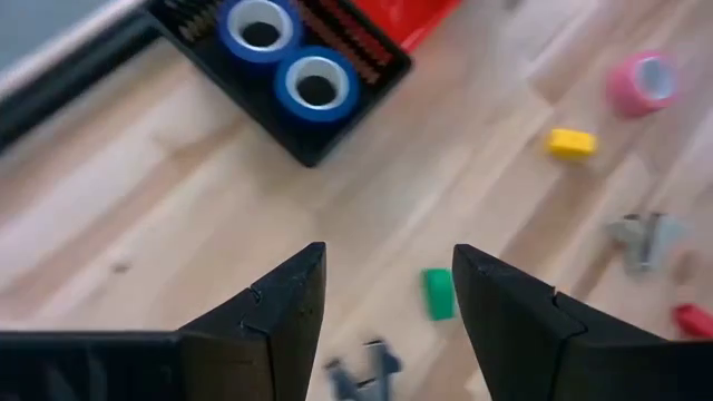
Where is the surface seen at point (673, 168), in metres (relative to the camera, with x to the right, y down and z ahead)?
(0.321, -0.036, 0.364)

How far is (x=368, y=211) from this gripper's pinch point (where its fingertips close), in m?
0.185

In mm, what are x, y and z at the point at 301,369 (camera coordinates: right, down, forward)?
(-13, 36, 79)

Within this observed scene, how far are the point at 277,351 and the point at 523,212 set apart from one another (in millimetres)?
305

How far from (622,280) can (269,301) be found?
0.372 meters

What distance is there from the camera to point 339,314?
0.275 m

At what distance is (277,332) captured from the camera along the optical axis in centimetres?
6.3

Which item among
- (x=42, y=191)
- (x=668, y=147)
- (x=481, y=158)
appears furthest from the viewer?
(x=668, y=147)

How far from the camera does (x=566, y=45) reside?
1.192ft

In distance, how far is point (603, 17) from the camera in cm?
38.0

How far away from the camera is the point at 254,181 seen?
0.916ft

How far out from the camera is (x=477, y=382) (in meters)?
0.287

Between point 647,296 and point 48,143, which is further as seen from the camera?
point 647,296

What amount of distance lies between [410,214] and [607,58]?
0.279 meters

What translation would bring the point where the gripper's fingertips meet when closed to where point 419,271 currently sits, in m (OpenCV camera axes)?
(0.039, 0.036, 0.184)

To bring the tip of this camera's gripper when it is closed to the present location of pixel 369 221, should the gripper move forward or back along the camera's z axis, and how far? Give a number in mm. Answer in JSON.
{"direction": "forward", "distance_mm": 183}

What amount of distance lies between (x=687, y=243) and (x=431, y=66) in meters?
0.307

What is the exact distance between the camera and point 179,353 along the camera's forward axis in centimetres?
3.5

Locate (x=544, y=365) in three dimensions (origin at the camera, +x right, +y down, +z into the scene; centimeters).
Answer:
(3.3, 2.9, 6.3)

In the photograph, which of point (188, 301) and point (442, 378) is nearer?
point (188, 301)

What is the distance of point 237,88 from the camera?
0.284 meters

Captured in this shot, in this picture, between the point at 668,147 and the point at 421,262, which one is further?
the point at 668,147

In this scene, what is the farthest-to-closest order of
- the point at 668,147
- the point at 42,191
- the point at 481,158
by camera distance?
the point at 668,147, the point at 481,158, the point at 42,191

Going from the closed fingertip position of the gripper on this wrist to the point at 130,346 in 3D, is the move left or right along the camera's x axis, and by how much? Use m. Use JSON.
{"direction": "left", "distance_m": 0.032}

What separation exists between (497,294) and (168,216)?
251 mm

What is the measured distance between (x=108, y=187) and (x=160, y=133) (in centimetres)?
5.4

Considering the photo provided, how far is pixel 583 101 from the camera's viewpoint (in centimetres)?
35.6
